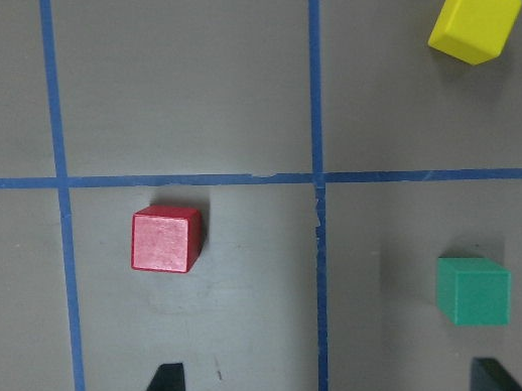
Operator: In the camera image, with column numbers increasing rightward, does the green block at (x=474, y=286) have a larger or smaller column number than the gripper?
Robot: Larger
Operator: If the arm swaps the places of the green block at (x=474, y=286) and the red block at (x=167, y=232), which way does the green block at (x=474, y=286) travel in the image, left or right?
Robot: Left
